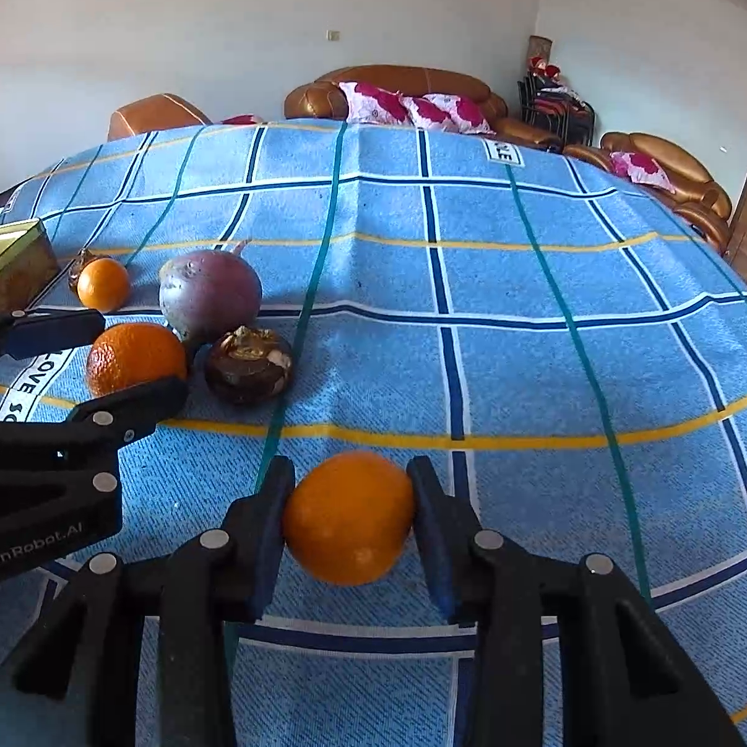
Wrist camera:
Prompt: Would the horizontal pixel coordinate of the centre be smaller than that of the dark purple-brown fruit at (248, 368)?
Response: No

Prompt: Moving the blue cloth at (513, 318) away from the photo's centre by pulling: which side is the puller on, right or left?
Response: Right

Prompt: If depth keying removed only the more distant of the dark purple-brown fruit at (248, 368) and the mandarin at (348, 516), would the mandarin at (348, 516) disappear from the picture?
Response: No

